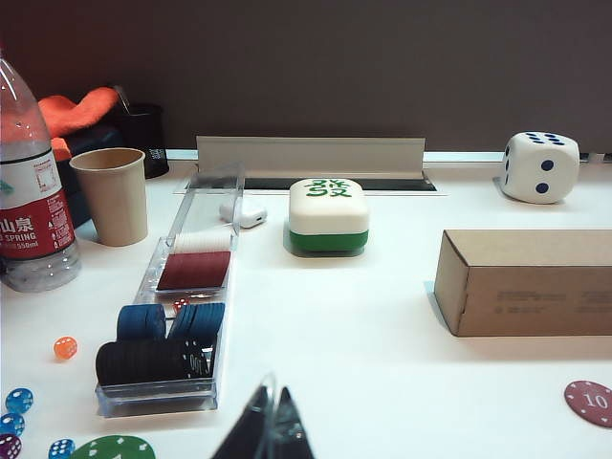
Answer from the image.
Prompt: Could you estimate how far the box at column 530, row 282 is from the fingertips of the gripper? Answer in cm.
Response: 30.1 cm

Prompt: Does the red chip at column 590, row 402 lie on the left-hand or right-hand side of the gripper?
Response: right

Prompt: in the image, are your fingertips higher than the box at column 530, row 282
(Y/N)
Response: N

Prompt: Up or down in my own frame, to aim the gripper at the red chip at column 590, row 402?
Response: down

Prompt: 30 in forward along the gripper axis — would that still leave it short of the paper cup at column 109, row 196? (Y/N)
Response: N

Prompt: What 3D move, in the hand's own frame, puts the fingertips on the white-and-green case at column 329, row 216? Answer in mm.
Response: right: 22 mm, then down: 124 mm, then forward: 334 mm

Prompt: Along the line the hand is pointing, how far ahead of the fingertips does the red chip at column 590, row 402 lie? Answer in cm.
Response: 14.1 cm

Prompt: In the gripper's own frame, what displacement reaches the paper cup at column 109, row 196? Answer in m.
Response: left: 0.207 m, then down: 0.109 m, then forward: 0.347 m

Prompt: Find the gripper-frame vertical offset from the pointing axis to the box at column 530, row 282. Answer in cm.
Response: down: 12.0 cm

